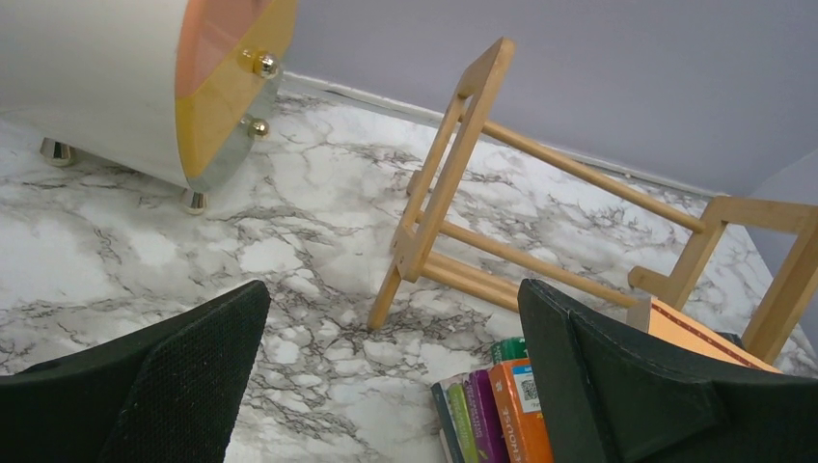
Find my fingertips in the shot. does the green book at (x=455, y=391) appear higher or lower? lower
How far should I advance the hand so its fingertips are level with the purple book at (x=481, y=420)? around 0.8 cm
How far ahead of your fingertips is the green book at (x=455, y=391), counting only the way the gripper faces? around 3.7 cm
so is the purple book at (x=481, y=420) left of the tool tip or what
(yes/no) no
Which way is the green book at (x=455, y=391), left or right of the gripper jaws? right
